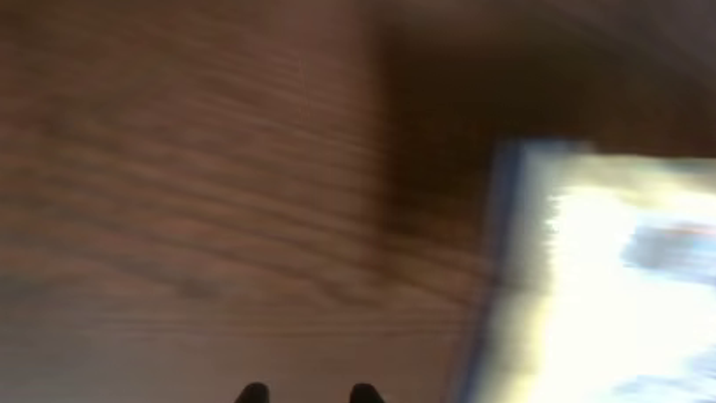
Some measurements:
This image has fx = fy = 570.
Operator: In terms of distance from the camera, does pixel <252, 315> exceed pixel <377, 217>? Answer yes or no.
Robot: no
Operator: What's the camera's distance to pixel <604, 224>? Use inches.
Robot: 8.8 inches
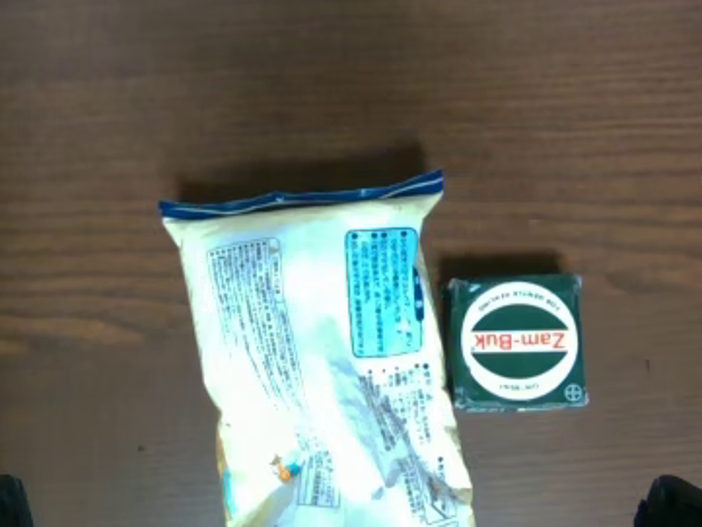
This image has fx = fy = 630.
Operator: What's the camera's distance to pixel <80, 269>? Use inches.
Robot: 12.7 inches
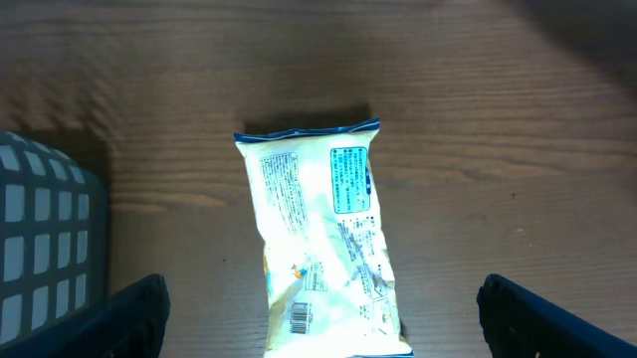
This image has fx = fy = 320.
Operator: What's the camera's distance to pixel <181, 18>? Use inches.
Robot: 13.5 inches
